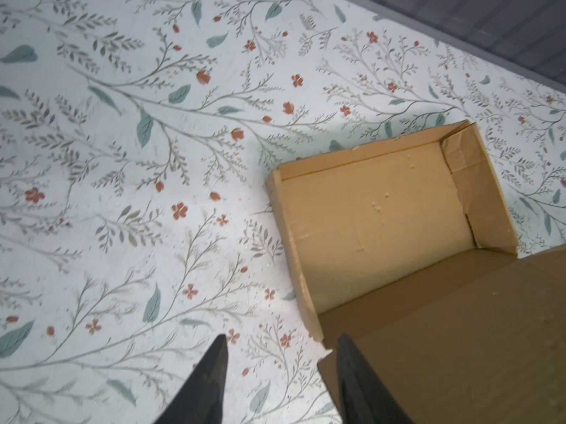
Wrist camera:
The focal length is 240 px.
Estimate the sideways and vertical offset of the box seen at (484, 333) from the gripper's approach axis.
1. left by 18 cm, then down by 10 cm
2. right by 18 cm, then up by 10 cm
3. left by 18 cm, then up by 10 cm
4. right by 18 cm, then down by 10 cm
4
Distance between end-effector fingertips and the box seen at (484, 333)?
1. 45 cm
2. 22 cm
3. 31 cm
2
